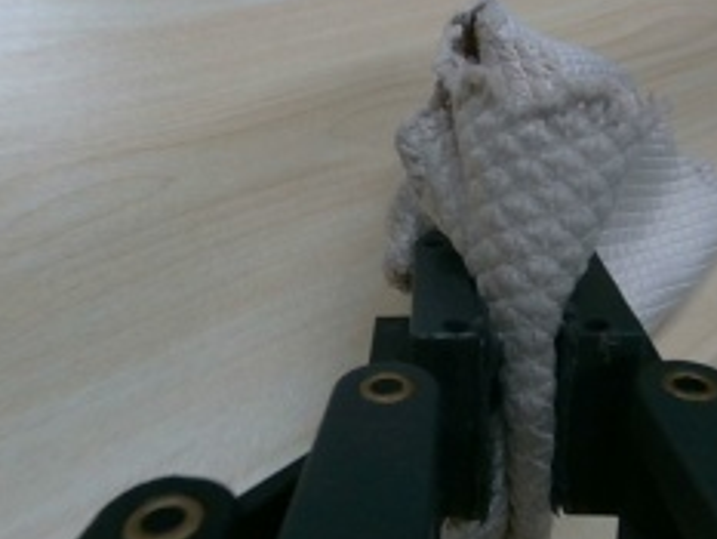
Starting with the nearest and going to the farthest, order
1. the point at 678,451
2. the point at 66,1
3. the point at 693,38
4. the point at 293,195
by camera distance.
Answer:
the point at 678,451
the point at 293,195
the point at 66,1
the point at 693,38

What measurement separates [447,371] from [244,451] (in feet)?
0.20

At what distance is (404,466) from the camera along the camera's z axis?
60mm

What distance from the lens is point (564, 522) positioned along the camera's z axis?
0.12 metres

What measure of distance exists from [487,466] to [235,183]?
3.77 inches

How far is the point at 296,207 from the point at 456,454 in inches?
3.41

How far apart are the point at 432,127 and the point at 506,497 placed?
0.05 metres

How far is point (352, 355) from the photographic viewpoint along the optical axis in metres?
0.14

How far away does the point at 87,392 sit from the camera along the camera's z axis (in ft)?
0.42

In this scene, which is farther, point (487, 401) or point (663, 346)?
point (663, 346)

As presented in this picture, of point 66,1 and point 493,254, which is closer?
point 493,254

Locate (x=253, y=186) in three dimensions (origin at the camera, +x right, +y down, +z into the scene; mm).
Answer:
(-23, -19, 157)

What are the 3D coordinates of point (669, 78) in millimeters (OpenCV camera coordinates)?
(101, -62, 203)

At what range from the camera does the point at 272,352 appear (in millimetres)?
136

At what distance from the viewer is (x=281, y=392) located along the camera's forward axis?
0.13 metres

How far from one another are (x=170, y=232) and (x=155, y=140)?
26mm

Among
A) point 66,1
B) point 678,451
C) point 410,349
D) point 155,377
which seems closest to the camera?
point 678,451

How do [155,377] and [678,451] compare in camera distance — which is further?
[155,377]

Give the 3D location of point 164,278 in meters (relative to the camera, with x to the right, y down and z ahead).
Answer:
(-0.039, 0.002, 0.142)

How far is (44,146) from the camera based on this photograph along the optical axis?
15.4cm

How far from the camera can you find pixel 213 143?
0.16 meters

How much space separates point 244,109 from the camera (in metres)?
0.17
